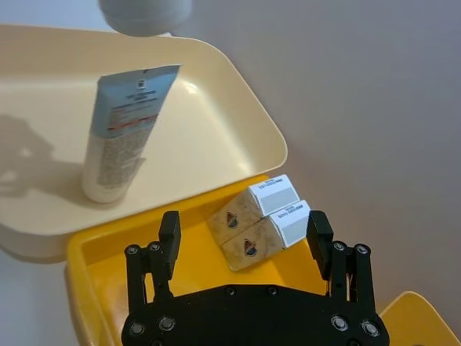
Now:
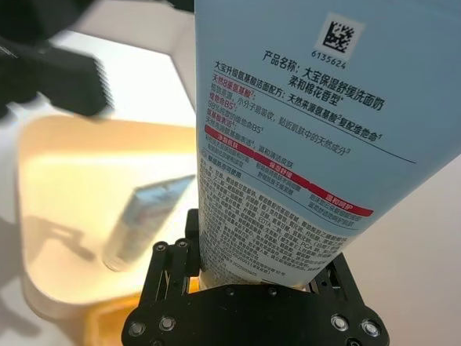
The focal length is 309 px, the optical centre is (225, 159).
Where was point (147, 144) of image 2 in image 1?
[118, 64]
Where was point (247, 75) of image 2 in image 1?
moved
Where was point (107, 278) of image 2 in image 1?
[92, 214]
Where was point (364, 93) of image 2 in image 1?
moved
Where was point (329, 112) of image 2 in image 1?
moved
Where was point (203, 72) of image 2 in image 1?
moved
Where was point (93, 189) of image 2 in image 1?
[61, 117]
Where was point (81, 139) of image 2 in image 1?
[35, 58]
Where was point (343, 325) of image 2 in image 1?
on the gripper
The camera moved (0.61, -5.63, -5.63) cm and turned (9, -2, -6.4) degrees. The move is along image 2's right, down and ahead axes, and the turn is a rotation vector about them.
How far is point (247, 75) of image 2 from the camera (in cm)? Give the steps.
Match in image 1: it moved, so can't triangulate
Depth by eye ~ 7.6 cm
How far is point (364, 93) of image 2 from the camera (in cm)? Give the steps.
Match in image 1: it moved, so can't triangulate
Depth by eye ~ 6.5 cm
